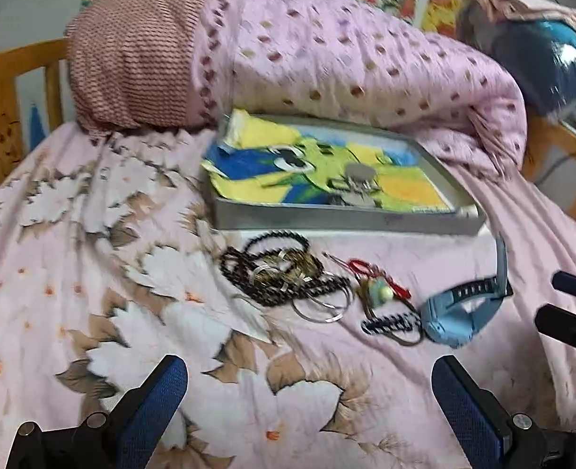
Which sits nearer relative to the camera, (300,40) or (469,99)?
(300,40)

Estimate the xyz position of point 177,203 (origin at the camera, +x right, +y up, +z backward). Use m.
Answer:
(-0.114, 0.034, -0.285)

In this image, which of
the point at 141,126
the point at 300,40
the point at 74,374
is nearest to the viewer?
the point at 74,374

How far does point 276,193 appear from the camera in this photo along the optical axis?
333mm

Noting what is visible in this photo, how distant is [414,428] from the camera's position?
0.139m

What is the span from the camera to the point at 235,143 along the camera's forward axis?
0.402 m

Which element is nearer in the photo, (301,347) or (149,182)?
(301,347)

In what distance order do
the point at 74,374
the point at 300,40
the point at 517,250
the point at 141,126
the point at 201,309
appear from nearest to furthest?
the point at 74,374 → the point at 201,309 → the point at 517,250 → the point at 300,40 → the point at 141,126

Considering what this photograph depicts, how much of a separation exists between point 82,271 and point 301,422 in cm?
19.9

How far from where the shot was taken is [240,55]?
0.360 metres

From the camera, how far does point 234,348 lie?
168 mm

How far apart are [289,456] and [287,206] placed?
20.2cm

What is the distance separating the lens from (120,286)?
19.4 centimetres

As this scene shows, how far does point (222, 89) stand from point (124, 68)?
165 millimetres

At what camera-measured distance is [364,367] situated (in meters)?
0.174

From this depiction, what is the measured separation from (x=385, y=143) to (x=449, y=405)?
0.492m

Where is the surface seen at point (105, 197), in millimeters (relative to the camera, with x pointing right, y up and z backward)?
(-204, 48, -279)

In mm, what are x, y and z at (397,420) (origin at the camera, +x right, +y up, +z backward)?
(67, -113, -143)

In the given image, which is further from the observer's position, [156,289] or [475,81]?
[475,81]

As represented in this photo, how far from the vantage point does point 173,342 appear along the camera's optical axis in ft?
0.554

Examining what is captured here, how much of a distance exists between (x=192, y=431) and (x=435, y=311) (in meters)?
0.194

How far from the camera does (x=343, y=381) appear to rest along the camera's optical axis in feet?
0.540

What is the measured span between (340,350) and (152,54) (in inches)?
17.78
